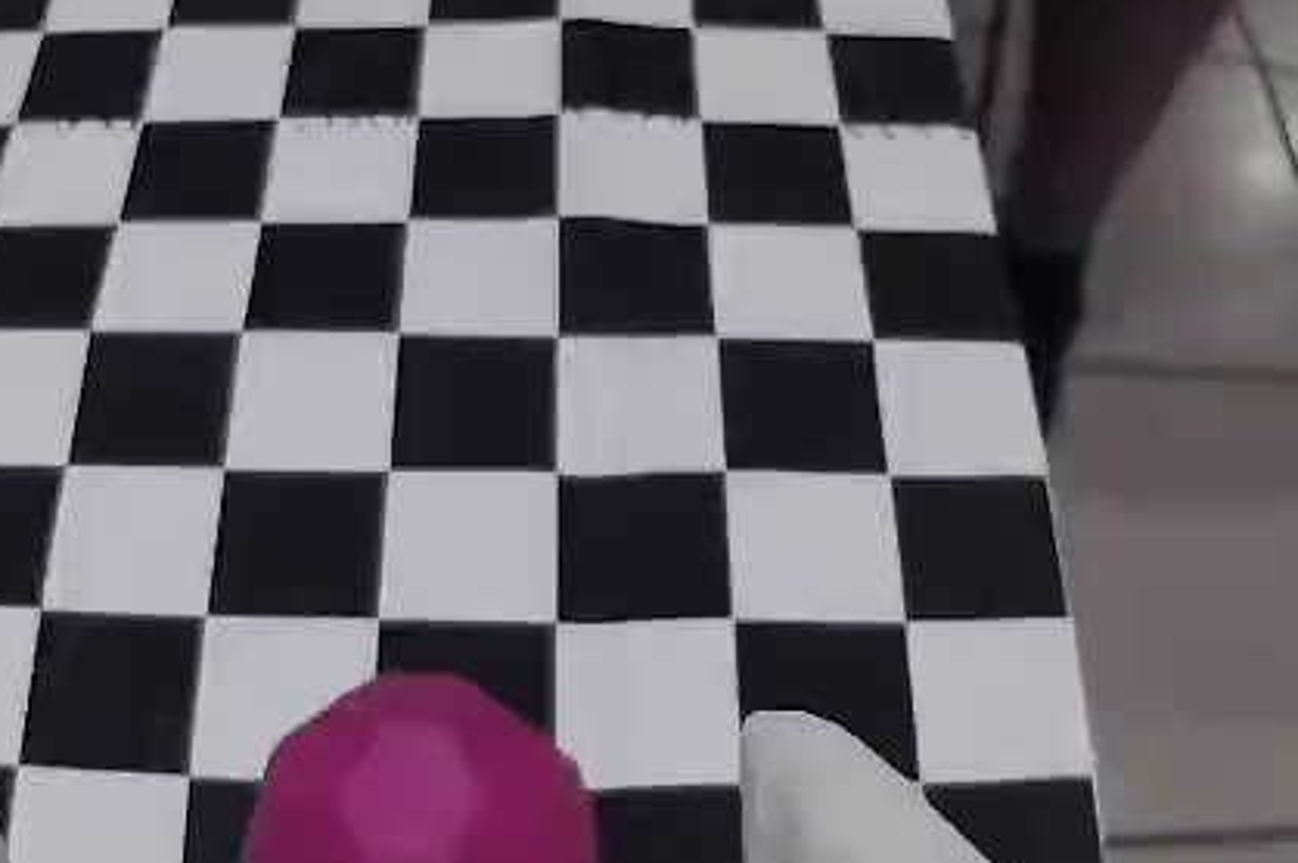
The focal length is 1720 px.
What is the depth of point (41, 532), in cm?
19.5
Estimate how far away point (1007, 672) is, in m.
0.191
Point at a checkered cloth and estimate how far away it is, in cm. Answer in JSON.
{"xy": [150, 246], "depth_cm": 22.0}
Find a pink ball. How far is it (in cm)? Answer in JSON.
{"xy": [420, 852], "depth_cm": 14.4}
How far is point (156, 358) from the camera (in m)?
0.210
